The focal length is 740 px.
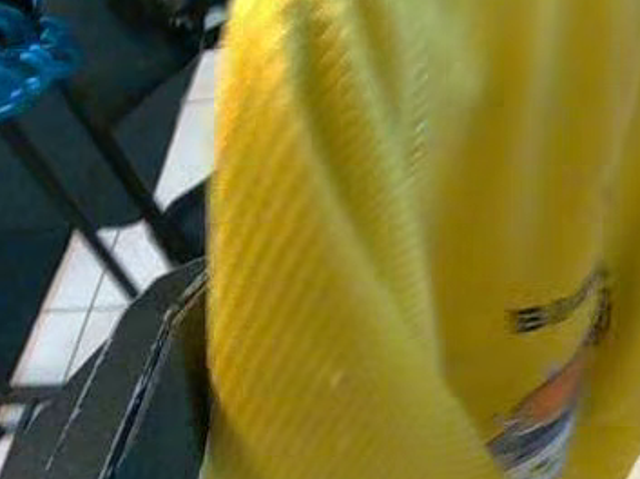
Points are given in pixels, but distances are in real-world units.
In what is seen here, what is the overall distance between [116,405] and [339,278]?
2.5 cm

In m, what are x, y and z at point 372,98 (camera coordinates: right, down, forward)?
(0.005, -0.014, 0.072)

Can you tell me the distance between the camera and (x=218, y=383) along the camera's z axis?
8.5cm

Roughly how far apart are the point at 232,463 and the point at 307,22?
0.052m

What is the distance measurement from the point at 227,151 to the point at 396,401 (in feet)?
0.117

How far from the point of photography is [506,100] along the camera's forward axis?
115mm

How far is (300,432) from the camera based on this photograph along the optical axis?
0.085 metres

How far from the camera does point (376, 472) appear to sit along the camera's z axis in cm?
9.1

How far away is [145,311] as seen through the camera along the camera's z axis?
0.279ft

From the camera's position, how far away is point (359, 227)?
0.252 ft

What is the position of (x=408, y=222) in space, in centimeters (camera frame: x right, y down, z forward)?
(1.0, -0.2, 8.0)

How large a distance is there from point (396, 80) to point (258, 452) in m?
0.045

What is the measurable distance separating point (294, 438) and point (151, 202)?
727mm

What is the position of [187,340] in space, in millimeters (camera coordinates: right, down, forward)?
(-14, 11, 83)

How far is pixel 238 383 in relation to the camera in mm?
83

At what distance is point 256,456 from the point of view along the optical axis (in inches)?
3.45

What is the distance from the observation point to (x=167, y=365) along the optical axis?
0.079 metres
